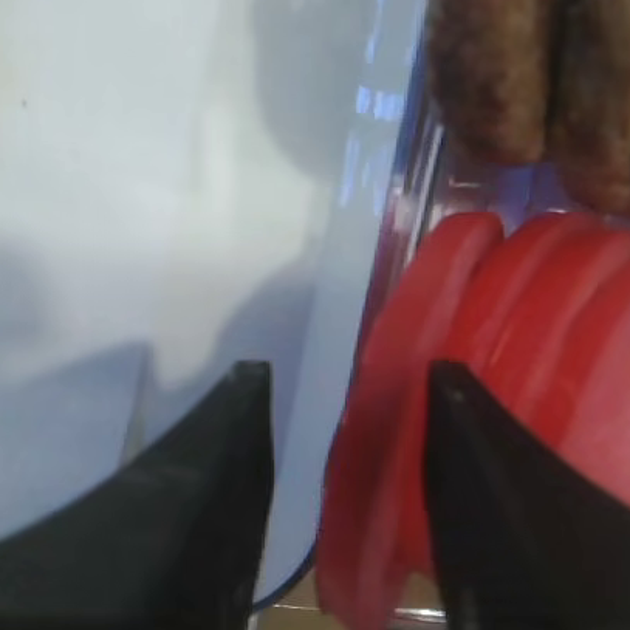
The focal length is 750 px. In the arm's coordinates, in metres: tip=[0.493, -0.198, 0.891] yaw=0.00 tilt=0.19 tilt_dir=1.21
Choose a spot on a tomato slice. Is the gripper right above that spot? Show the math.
Tomato slice: at (361, 576)
Where the gripper would land: (332, 312)
Gap right in the image ≈ 0.002 m
Gap up in the image ≈ -0.029 m
Image right, in the arm's axes = (cos(yaw), sin(yaw)) = (cos(0.00), sin(0.00)) = (1.000, 0.000)
Image up, in the arm's axes = (-sin(yaw), cos(yaw)) = (0.000, 1.000)
Move = gap right × image right + gap up × image up = 0.002 × (1.000, 0.000) + (-0.029) × (0.000, 1.000) = (0.002, -0.029) m
New position = tip + move = (0.493, -0.198) + (0.002, -0.029) = (0.495, -0.227) m
Distance to move = √(0.002² + (-0.029)²) = 0.029 m
Lined up (within 0.02 m)? 0.029 ≥ 0.02, so no
